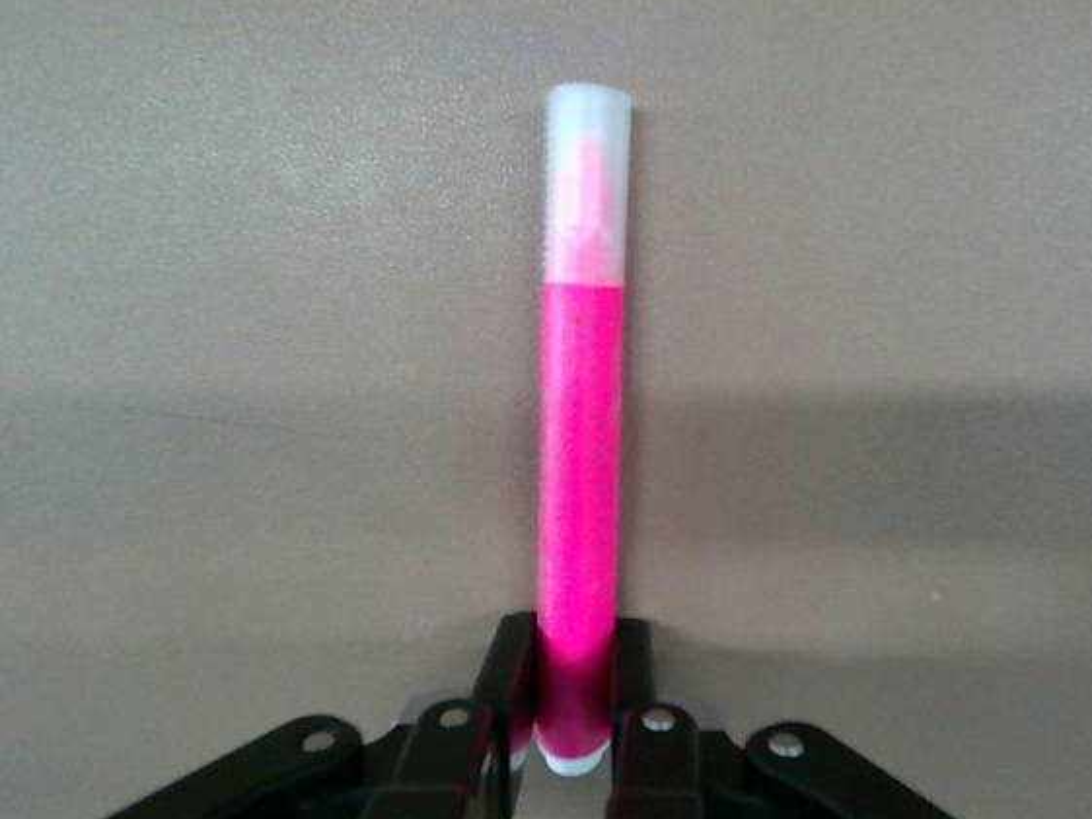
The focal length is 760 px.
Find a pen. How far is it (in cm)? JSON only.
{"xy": [582, 448], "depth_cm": 13.9}
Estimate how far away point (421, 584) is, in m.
0.158
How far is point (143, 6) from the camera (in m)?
0.149
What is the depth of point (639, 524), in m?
0.153
